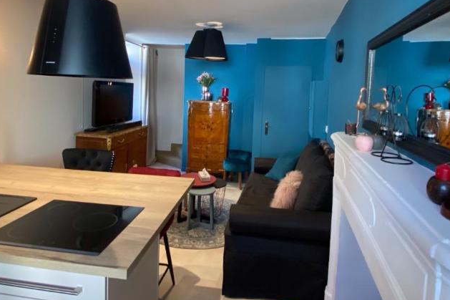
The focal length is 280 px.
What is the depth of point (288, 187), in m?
2.47
